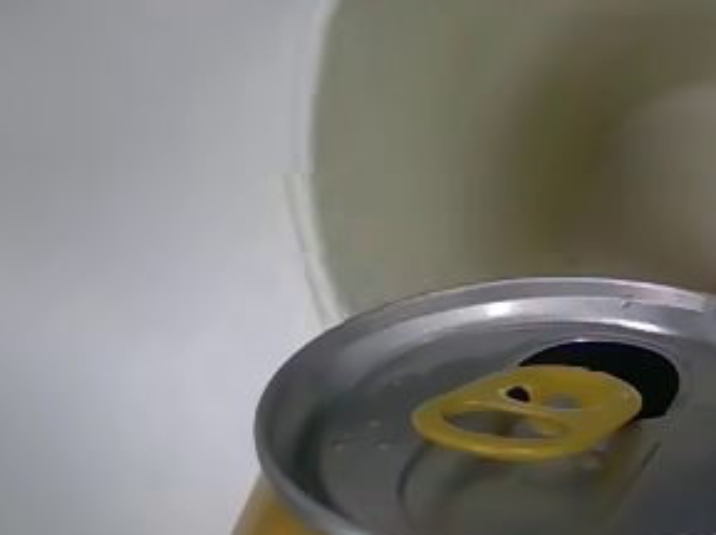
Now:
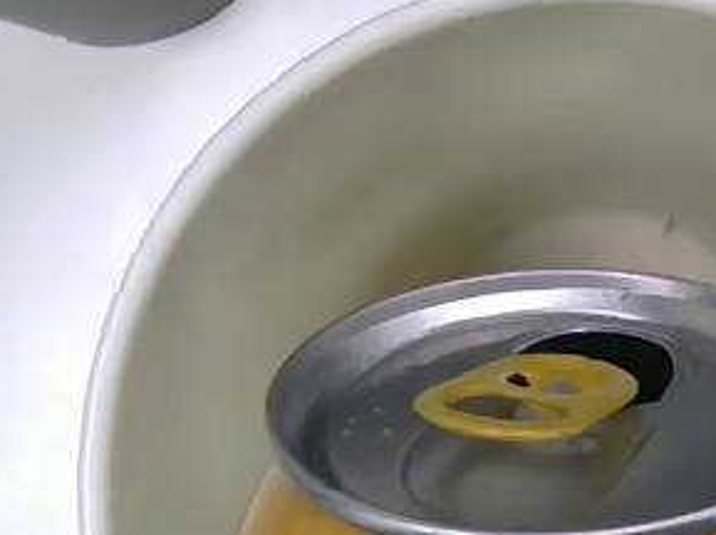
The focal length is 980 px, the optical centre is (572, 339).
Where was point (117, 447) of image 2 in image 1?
[322, 110]
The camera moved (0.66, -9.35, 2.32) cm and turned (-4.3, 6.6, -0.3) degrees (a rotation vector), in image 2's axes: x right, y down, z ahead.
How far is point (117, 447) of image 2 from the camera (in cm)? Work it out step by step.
Match in image 1: (322, 110)
Lens distortion: small
With the camera's turn undone = (322, 110) rotated by (4.3, -6.6, 0.3) degrees = (192, 19)
Shift in y = 19 - 447 = -428 px
Pixels from centre = 19 - 339 = -320 px
Depth = (focal length × move down - pixels from centre × move ahead) / shift = (980 × (-9.35) - (-320) × 2.32) / (-428) = (-9163 - (-742.4)) / (-428) = -8420.6 / (-428) = 19.7 cm
